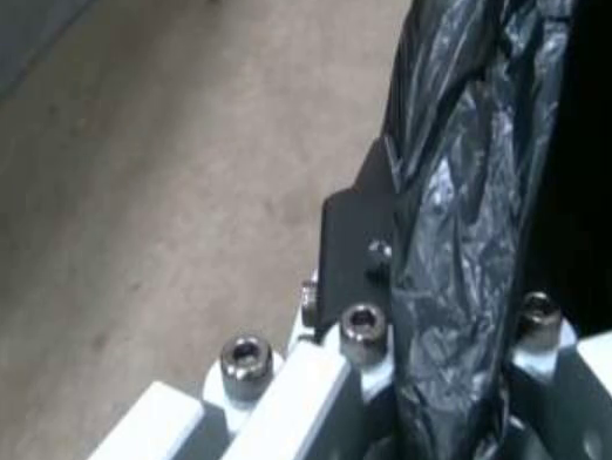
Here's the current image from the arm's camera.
camera range to the spot at pixel (94, 44)	66.8 cm.
range the spot at pixel (67, 445) to the spot at pixel (244, 8)	39.7 cm.
far object the spot at pixel (67, 445) vs the spot at pixel (277, 194)	The spot at pixel (277, 194).
measured distance the spot at pixel (213, 220) to the spot at pixel (277, 194)	6.1 cm.
the spot at pixel (7, 190) to the spot at pixel (215, 147) dist	20.9 cm.
distance from camera to the spot at pixel (244, 8)	66.4 cm.
